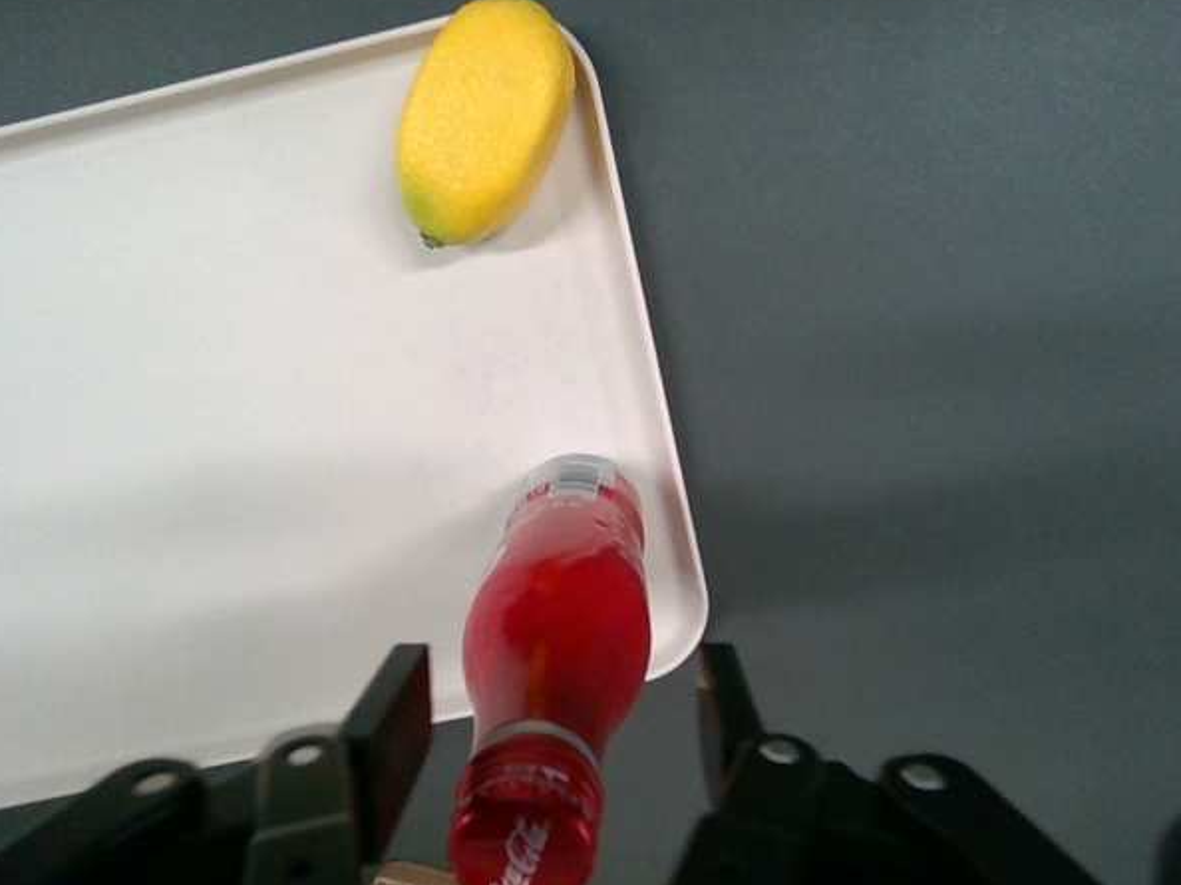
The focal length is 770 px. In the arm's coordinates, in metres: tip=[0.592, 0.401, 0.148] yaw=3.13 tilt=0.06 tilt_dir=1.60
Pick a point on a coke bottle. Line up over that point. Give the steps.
Coke bottle: at (553, 635)
Going straight down, the gripper lands at: (561, 611)
Gap right in the image ≈ -0.001 m
Gap up in the image ≈ -0.004 m
Image right, in the arm's axes = (cos(yaw), sin(yaw)) = (cos(3.13), sin(3.13)) = (-1.000, 0.012)
Image up, in the arm's axes = (-sin(yaw), cos(yaw)) = (-0.012, -1.000)
Move = gap right · image right + gap up · image up = -0.001 · (-1.000, 0.012) + (-0.004) · (-0.012, -1.000) = (0.001, 0.004) m
Goal = tip + move = (0.592, 0.401) + (0.001, 0.004) = (0.593, 0.405) m
Distance to move = √(0.001² + 0.004²) = 0.004 m
Lined up already (within 0.02 m)? 0.004 < 0.02, so yes
